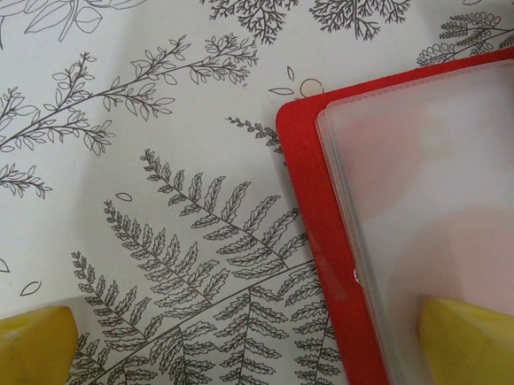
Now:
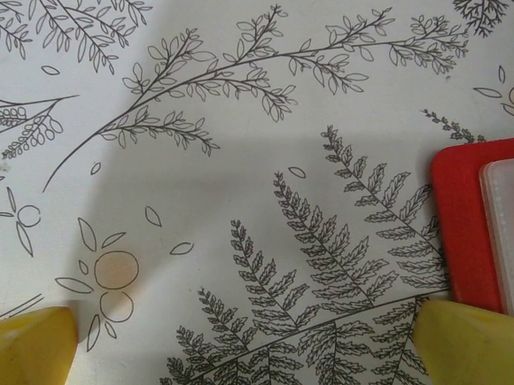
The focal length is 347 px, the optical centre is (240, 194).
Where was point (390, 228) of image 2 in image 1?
[215, 230]
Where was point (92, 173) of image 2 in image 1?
out of view
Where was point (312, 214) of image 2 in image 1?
[143, 232]
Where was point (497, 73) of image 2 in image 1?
[287, 73]
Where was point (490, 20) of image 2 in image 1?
[273, 29]
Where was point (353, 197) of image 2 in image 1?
[177, 209]
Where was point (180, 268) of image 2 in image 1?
[31, 307]
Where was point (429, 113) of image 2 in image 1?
[233, 120]
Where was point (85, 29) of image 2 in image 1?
out of view
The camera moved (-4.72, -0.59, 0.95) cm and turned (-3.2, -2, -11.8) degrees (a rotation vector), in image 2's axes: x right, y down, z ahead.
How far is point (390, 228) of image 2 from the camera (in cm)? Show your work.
Match in image 1: (215, 230)
Lens distortion: small
With the camera's turn undone = (215, 230) rotated by (3.2, 2, 11.8) degrees = (222, 206)
Shift in x = 222 − 390 = -168 px
Pixels from centre = 222 − 240 = -18 px
Depth = (focal length × move right − pixels from centre × move ahead) ÷ shift = (347 × (-4.72) − (-18) × 0.95) ÷ (-168) = (-1637.84 − (-17.1)) ÷ (-168) = -1620.74 ÷ (-168) = 9.6 cm
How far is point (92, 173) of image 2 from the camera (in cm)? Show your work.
Match in image 1: out of view, so can't triangulate
Depth by eye ≈ 10.0 cm
